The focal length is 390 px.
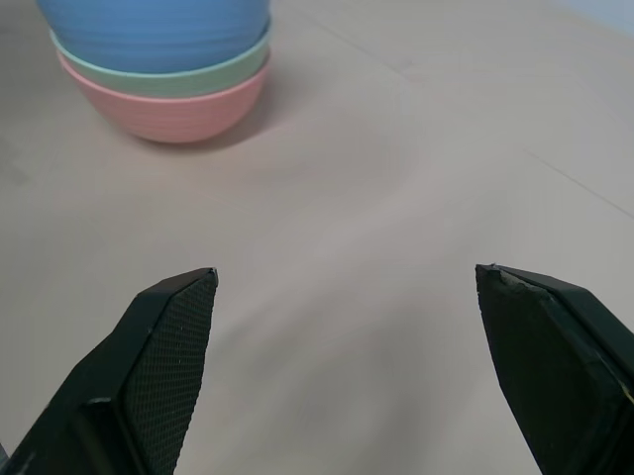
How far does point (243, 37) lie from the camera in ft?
0.730

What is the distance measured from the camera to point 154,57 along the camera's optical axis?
0.205m

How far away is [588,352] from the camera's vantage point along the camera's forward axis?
2.40 inches

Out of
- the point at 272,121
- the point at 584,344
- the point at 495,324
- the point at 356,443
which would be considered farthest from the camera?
the point at 272,121

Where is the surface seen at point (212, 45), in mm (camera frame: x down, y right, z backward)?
(-105, -54, -212)

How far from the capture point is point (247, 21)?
0.219 meters

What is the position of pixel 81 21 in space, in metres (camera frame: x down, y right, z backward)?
(-0.109, -0.116, -0.194)

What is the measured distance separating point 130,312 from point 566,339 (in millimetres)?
76

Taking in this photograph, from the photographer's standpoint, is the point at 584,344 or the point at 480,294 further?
the point at 480,294

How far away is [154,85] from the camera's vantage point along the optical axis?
21.6 cm

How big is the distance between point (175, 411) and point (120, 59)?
0.198 m

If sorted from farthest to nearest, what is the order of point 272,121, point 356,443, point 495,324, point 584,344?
point 272,121 > point 356,443 > point 495,324 > point 584,344

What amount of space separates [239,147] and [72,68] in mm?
111

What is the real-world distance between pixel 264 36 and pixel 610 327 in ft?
0.794

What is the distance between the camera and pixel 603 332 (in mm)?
63

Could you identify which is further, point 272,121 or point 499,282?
point 272,121

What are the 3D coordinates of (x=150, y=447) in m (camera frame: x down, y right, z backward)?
(0.034, -0.026, -0.062)

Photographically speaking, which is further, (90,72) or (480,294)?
(90,72)

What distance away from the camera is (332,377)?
18.9 cm

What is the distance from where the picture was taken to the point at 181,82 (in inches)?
8.59

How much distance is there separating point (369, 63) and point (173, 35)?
244mm

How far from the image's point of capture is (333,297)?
8.78 inches
